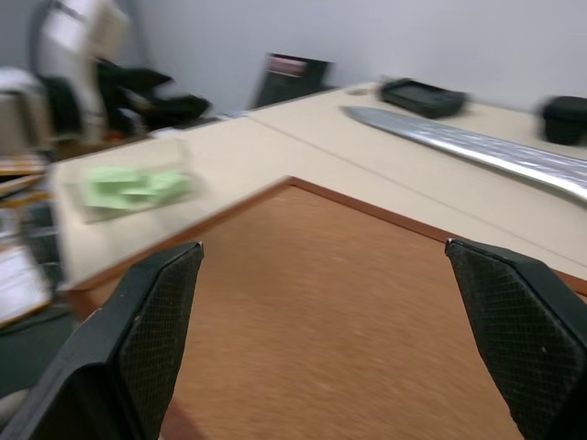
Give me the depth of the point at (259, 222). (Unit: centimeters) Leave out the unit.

39.4

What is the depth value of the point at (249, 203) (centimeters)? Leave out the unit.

43.1

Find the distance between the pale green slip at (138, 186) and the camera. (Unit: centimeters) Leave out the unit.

49.3

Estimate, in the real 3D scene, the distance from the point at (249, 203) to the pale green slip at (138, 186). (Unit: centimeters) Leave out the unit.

17.2

